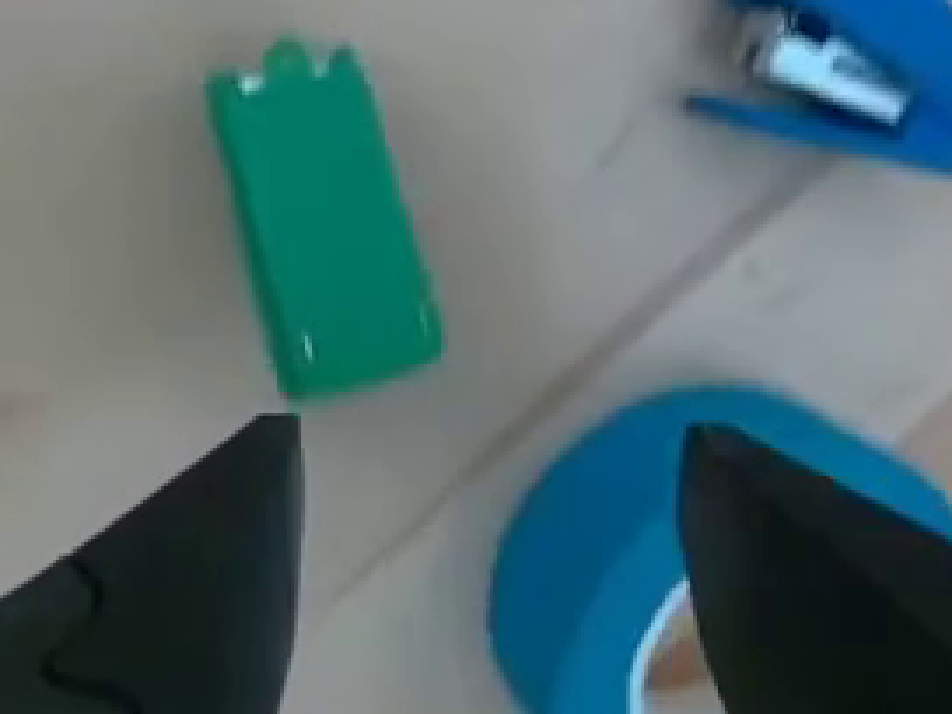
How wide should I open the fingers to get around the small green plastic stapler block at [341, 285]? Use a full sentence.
The breadth of the small green plastic stapler block at [341, 285] is about 0.017 m.
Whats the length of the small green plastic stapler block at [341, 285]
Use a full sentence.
The object referred to as the small green plastic stapler block at [341, 285] is roughly 0.038 m long.
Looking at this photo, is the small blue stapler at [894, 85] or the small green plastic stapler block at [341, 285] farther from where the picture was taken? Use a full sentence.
Of the two, the small blue stapler at [894, 85] and the small green plastic stapler block at [341, 285], the farther is the small blue stapler.
